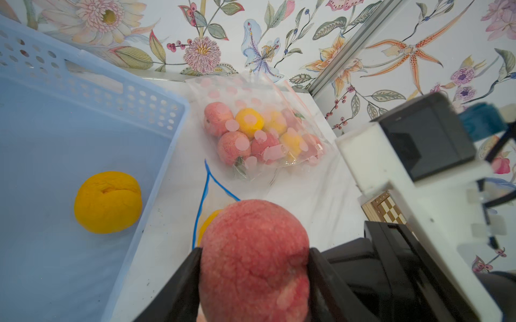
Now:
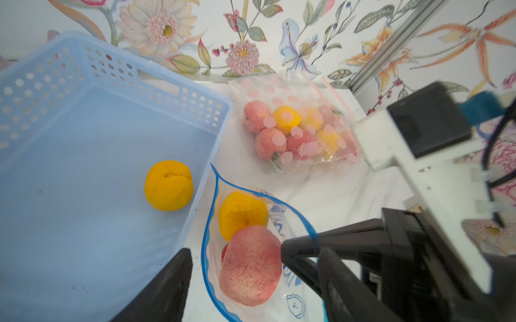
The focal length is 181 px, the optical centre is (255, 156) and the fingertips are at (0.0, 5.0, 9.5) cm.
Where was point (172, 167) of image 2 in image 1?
[113, 180]
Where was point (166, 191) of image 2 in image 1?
[105, 210]
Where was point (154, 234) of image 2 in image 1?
[88, 264]
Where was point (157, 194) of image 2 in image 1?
[91, 215]
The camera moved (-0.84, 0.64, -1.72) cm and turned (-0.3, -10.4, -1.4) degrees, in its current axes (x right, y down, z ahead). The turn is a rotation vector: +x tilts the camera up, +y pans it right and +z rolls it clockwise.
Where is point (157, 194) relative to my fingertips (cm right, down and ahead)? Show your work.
Same point in image 1: (91, 215)
Lens distortion: small
Corrected for the turn = (91, 215) rotated by (0.3, 10.4, 1.4) degrees = (142, 203)
Shift in x = 142 - 157 = -15 px
Pixels from centre = 142 - 255 = -113 px
Depth = (focal length · move right - pixels from centre · move ahead) / shift = (181 · (-0.84) - (-113) · (-1.72)) / (-15) = (-152.04 - 194.36) / (-15) = -346.4 / (-15) = 23.1 cm
Right of the camera ≈ -12.6 cm
Down from the camera ≈ 4.6 cm
Offset = (right, down, depth) - fingertips = (-12.6, 4.6, 23.1) - (0.0, 5.0, 9.5) = (-12.6, -0.4, 13.6) cm
Would the fingertips close on that exact spot? no
